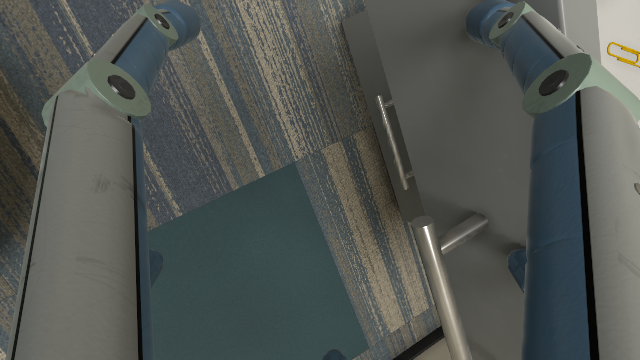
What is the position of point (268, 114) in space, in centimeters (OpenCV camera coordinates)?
(-9.5, -12.1, 66.5)

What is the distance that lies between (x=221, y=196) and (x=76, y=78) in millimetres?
614

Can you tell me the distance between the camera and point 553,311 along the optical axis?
42 mm

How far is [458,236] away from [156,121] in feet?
1.79

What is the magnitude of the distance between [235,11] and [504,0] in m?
0.57

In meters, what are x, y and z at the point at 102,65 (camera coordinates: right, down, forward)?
(-0.042, -0.022, 0.069)

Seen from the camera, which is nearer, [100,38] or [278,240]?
[100,38]

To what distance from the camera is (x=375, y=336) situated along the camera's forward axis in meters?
0.87

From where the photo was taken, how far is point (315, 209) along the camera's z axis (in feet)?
2.43

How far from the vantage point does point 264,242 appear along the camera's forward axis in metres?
0.71

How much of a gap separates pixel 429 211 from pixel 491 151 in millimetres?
87

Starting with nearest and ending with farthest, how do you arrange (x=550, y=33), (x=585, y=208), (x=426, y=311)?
(x=585, y=208) → (x=550, y=33) → (x=426, y=311)

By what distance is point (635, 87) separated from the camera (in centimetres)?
27.5

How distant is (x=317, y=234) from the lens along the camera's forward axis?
0.75 m

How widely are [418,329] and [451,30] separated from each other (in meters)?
0.90

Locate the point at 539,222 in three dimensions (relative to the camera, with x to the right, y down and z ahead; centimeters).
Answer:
(3.1, 0.6, 5.1)

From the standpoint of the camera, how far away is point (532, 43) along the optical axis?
8.4cm

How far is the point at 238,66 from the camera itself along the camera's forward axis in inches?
24.76

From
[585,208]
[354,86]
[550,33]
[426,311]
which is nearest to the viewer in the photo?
[585,208]

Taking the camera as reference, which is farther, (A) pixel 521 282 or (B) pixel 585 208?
(A) pixel 521 282

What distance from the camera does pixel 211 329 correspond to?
27.75 inches

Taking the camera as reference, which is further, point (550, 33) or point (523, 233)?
point (523, 233)
